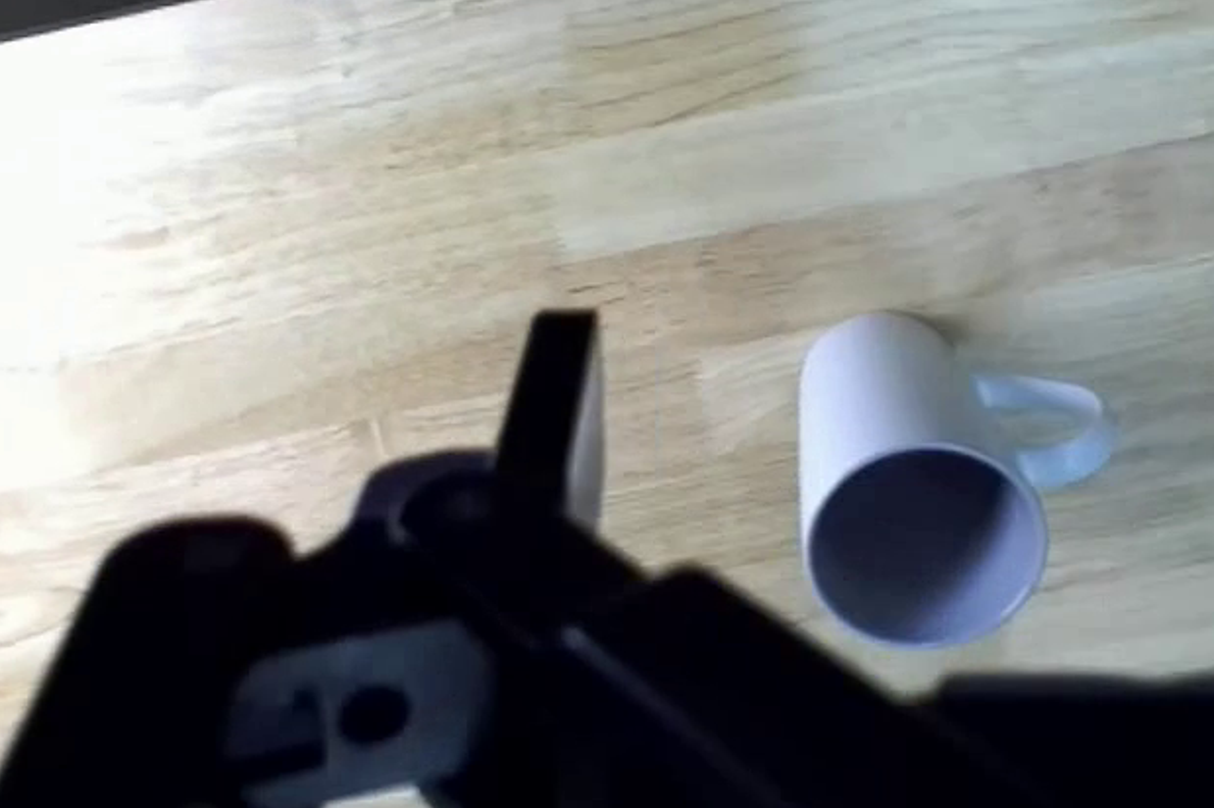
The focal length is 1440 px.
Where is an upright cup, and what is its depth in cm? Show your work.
Position in the image: (893, 418)
Endpoints: (859, 632), (971, 371)
Size in pixels = √((971 − 859)² + (632 − 371)²) = 284 px
Real size ≈ 10.6 cm
Depth = focal length × real size / size in pixels = 1440 × 10.6 / 284 = 53.7 cm
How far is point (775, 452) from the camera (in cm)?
62.8
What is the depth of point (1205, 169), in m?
0.588
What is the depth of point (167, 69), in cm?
56.8
